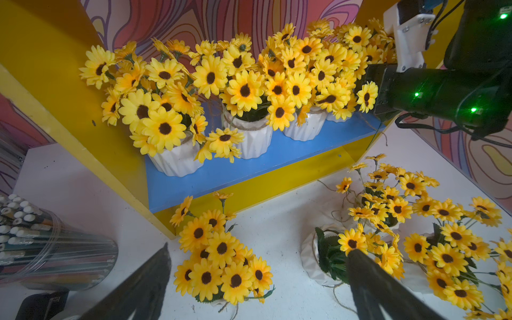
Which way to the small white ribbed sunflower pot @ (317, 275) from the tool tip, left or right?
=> Right.
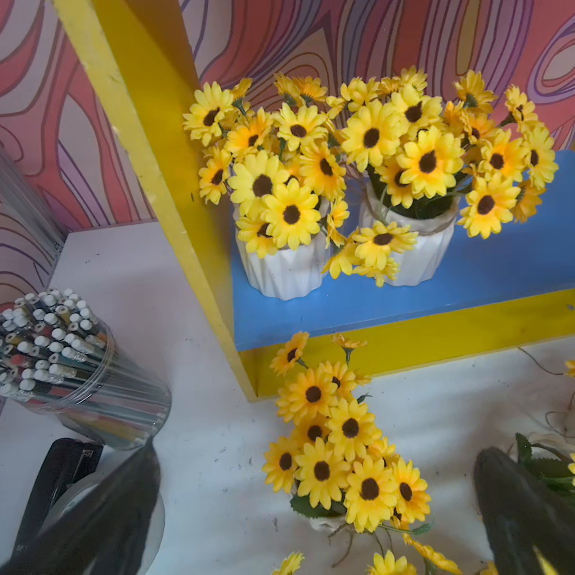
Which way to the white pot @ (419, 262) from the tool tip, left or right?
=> Right.
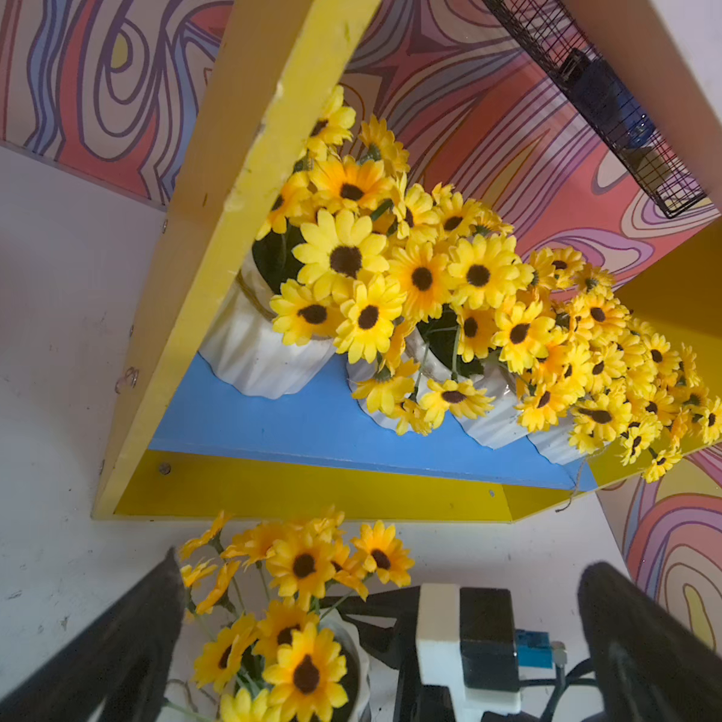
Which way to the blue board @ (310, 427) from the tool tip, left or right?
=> Left.
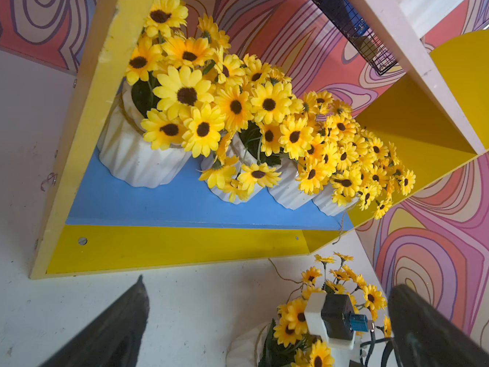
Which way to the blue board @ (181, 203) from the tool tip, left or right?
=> Left.
